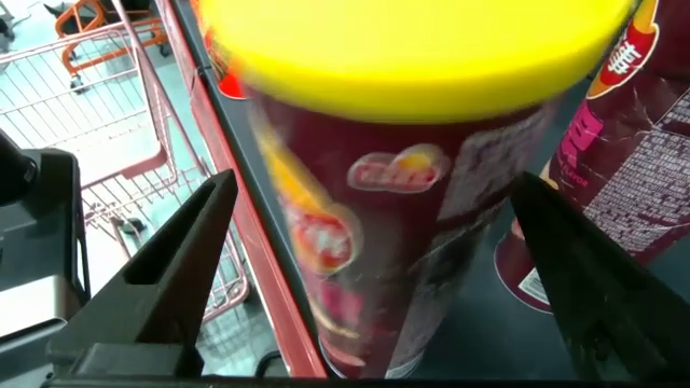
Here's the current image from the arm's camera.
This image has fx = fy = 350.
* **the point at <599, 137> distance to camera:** 14.5cm
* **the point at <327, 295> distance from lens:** 11.6cm
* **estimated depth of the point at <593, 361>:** 7.9cm
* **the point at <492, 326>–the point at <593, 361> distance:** 15.5cm
